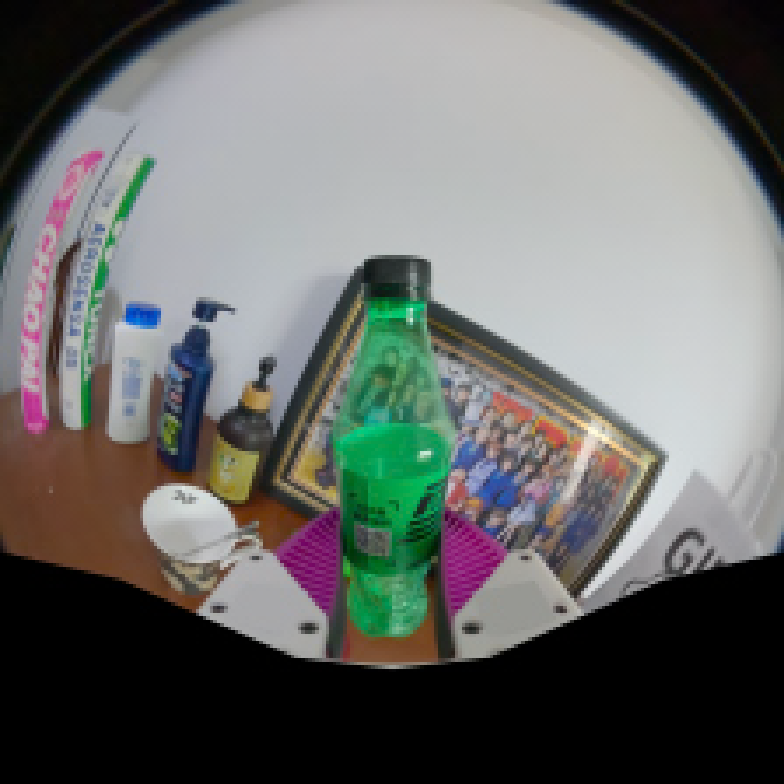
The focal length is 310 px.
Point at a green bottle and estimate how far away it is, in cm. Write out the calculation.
Location: (393, 432)
Edge pixels: (337, 446), (453, 446)
Size in pixels = 453 - 337 = 116 px
Real size ≈ 4.0 cm
Depth = focal length × real size / size in pixels = 310 × 4.0 / 116 = 10.7 cm
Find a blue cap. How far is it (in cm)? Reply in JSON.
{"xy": [141, 313], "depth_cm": 27.8}
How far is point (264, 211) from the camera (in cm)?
43.7
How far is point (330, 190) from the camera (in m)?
0.421
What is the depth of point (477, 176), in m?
0.393
